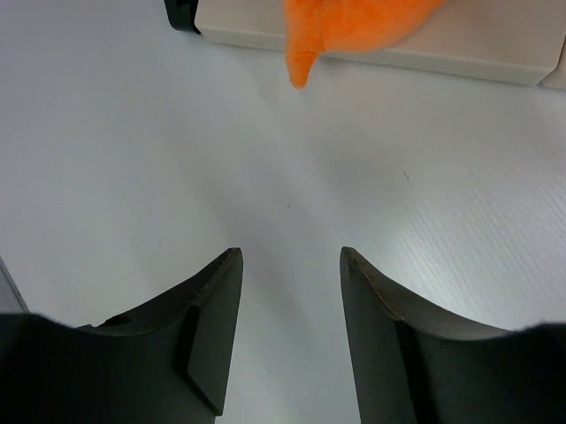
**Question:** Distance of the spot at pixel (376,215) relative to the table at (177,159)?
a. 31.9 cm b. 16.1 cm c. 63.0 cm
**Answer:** b

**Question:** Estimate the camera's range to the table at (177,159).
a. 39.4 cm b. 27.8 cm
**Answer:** b

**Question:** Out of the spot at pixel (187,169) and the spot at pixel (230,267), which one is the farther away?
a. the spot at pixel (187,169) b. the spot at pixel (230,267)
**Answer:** a

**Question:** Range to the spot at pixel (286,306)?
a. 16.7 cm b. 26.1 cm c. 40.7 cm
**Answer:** b

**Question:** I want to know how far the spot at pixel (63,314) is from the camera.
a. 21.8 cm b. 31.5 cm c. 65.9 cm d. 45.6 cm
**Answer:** b

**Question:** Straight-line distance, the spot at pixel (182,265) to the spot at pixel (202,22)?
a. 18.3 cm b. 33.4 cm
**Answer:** a

